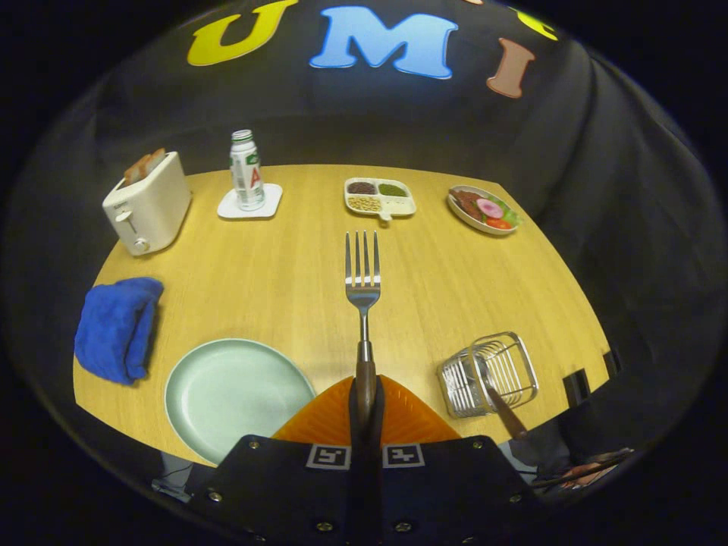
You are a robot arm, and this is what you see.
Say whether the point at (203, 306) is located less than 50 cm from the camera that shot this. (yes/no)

Yes

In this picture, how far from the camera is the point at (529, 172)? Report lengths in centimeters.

Approx. 67.3 cm

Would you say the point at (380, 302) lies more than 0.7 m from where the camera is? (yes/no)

No

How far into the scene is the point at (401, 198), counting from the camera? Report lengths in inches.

Approx. 21.6 in

